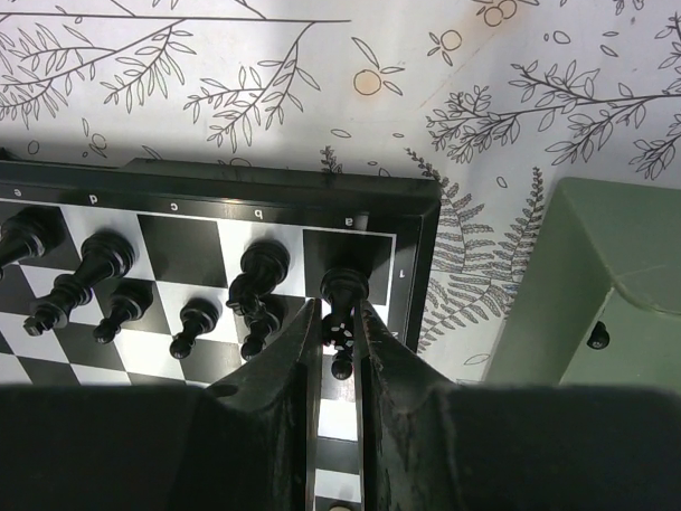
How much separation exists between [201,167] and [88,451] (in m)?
0.139

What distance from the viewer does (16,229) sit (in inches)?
6.52

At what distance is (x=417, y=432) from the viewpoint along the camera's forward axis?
1.74 inches

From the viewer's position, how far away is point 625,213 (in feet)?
0.412

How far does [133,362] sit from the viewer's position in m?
0.214

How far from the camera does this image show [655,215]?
12.6 centimetres

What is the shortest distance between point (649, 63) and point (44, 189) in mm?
204

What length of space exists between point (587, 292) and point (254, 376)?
84 millimetres

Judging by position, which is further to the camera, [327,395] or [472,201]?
[327,395]

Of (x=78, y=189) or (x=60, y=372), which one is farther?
(x=60, y=372)

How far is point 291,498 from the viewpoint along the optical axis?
0.071 m

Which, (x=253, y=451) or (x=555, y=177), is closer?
(x=253, y=451)

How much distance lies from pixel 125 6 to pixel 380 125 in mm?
89

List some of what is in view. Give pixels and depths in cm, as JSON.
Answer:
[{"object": "green plastic tray", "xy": [616, 264], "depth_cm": 10.3}, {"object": "black corner rook", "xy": [344, 283], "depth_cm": 15.6}]

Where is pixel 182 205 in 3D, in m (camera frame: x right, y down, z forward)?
(-0.056, -0.018, 0.156)

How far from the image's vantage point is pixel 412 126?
14.4 cm

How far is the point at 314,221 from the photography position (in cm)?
15.1

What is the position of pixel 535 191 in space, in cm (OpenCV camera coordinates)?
(6.7, -2.2, 15.0)
